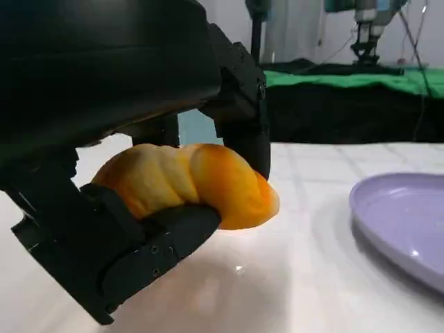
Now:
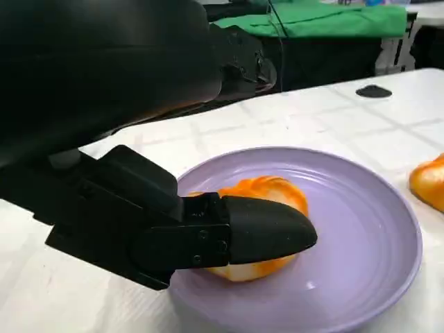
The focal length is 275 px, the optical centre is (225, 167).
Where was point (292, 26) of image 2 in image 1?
[438, 88]
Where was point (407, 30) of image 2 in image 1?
out of view
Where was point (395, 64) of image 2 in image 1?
out of view
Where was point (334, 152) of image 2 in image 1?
out of view
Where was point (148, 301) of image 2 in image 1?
[355, 273]
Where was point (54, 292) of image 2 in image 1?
[258, 244]
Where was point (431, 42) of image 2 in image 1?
out of view
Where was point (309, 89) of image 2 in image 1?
out of view
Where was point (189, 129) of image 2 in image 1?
[339, 156]
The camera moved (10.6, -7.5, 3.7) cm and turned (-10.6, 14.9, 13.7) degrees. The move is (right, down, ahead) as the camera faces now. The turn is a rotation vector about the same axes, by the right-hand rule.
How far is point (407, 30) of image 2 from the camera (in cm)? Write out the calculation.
In image 1: out of view, so can't triangulate
Estimated depth: about 74.8 cm
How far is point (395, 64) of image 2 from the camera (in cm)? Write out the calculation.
In image 1: out of view, so can't triangulate
Estimated depth: about 79.7 cm
